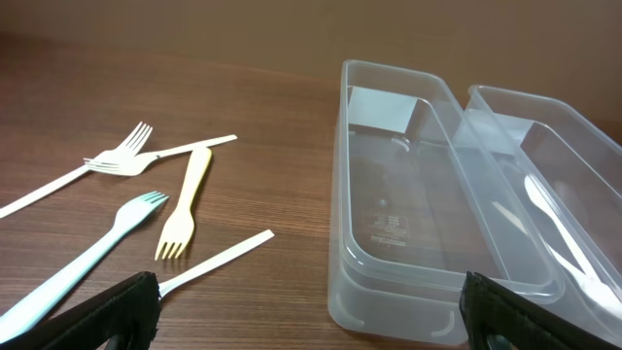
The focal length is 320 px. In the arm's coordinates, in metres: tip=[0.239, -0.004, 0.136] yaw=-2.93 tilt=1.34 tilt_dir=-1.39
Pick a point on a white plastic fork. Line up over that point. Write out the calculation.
White plastic fork: pixel (132, 144)
Where the gripper would land: below the image
Gap right in the image ≈ -0.186 m
Gap up in the image ≈ 0.249 m
Image right, in the arm's axes = (cos(yaw), sin(yaw)) = (cos(-2.93), sin(-2.93)) = (-0.978, -0.210)
Image up, in the arm's axes = (-sin(yaw), cos(yaw)) = (0.210, -0.978)
Move = gap right · image right + gap up · image up = -0.186 · (-0.978, -0.210) + 0.249 · (0.210, -0.978) = (0.234, -0.204) m
New position = tip + move = (0.239, -0.004) + (0.234, -0.204) = (0.473, -0.208) m
Distance to move = √(0.234² + (-0.204)²) = 0.310 m
Lined up before moving (within 0.02 m)? 0.310 ≥ 0.02, so no
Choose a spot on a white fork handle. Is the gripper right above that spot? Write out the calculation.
White fork handle: pixel (70, 176)
Where the gripper would land: below the image
Gap right in the image ≈ -0.222 m
Gap up in the image ≈ 0.189 m
Image right, in the arm's axes = (cos(yaw), sin(yaw)) = (cos(-2.93), sin(-2.93)) = (-0.978, -0.210)
Image up, in the arm's axes = (-sin(yaw), cos(yaw)) = (0.210, -0.978)
Move = gap right · image right + gap up · image up = -0.222 · (-0.978, -0.210) + 0.189 · (0.210, -0.978) = (0.257, -0.138) m
New position = tip + move = (0.239, -0.004) + (0.257, -0.138) = (0.496, -0.142) m
Distance to move = √(0.257² + (-0.138)²) = 0.292 m
Lined up (within 0.02 m)? 0.292 ≥ 0.02, so no
